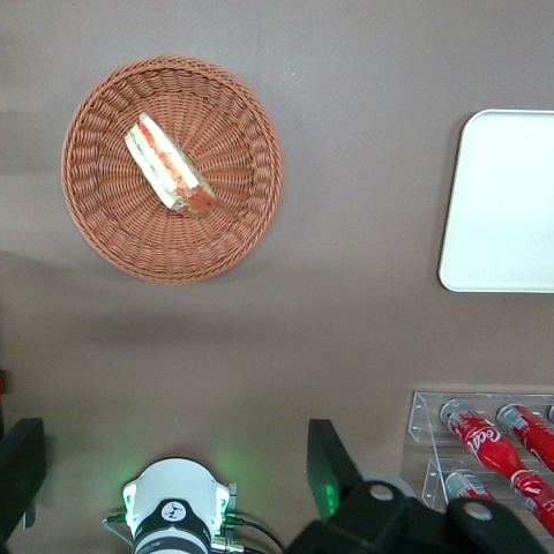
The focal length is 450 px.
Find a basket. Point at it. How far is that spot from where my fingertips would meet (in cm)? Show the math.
Where the fingertips would meet: at (179, 426), depth ≈ 16.3 cm
Basket: at (94, 197), depth ≈ 62.7 cm
Forward = object depth - fingertip depth = 62.7 - 16.3 = 46.4 cm
Right of the fingertips ≈ -15.5 cm
Down from the fingertips ≈ -17.2 cm
Distance = sqrt(forward^2 + right^2 + down^2) = sqrt(46.4^2 + (-15.5)^2 + (-17.2)^2) = 51.9 cm
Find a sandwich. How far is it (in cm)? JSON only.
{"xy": [169, 164], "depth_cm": 54.0}
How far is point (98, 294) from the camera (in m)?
0.696
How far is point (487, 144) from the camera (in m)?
0.631
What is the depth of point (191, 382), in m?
0.741
